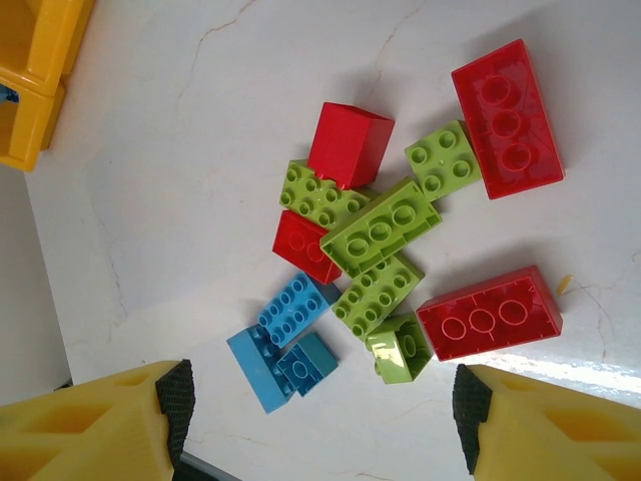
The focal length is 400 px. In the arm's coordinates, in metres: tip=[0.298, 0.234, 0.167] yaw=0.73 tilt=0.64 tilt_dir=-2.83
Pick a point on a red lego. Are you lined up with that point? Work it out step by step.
Red lego: pixel (497, 89)
Going straight down, the gripper lands at: (478, 251)
Gap right in the image ≈ 0.006 m
Gap up in the image ≈ 0.082 m
Image right, in the arm's axes = (cos(yaw), sin(yaw)) = (cos(0.73), sin(0.73)) = (0.745, 0.667)
Image up, in the arm's axes = (-sin(yaw), cos(yaw)) = (-0.667, 0.745)
Move = gap right · image right + gap up · image up = 0.006 · (0.745, 0.667) + 0.082 · (-0.667, 0.745) = (-0.050, 0.065) m
Target = tip + move = (0.298, 0.234) + (-0.050, 0.065) = (0.248, 0.299) m
Distance to move = √((-0.050)² + 0.065²) = 0.082 m
Lined up (within 0.02 m)? 0.082 ≥ 0.02, so no
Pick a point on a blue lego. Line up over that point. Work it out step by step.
Blue lego: pixel (303, 300)
Going straight down, the gripper lands at: (478, 251)
Gap right in the image ≈ -0.108 m
Gap up in the image ≈ -0.047 m
Image right, in the arm's axes = (cos(yaw), sin(yaw)) = (cos(0.73), sin(0.73)) = (0.745, 0.667)
Image up, in the arm's axes = (-sin(yaw), cos(yaw)) = (-0.667, 0.745)
Move = gap right · image right + gap up · image up = -0.108 · (0.745, 0.667) + (-0.047) · (-0.667, 0.745) = (-0.049, -0.107) m
Target = tip + move = (0.298, 0.234) + (-0.049, -0.107) = (0.249, 0.127) m
Distance to move = √((-0.049)² + (-0.107)²) = 0.118 m
Lined up already (within 0.02 m)? 0.118 ≥ 0.02, so no
